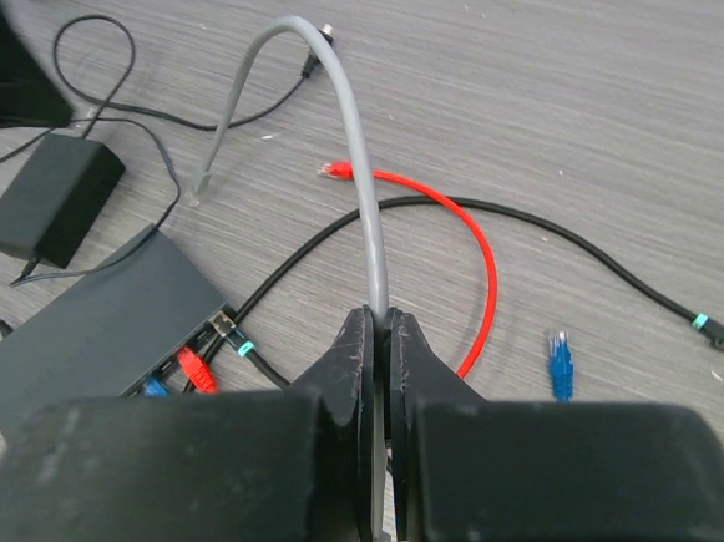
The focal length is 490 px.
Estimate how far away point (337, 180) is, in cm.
40.6
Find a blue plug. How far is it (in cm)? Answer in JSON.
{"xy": [561, 366], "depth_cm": 31.4}
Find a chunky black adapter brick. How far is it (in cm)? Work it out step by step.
Pixel: (46, 213)
Endpoints: (17, 257), (88, 140)
Size in the image = √((88 − 17)² + (257 − 140)²) = 137 px
Actual size ≈ 10.8 cm
Distance = focal length × actual size ÷ size in the image = 490 × 10.8 ÷ 137 = 38.6 cm
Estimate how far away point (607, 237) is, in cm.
36.2
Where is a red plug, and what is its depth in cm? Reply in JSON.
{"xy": [196, 369], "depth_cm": 32.6}
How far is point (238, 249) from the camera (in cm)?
38.5
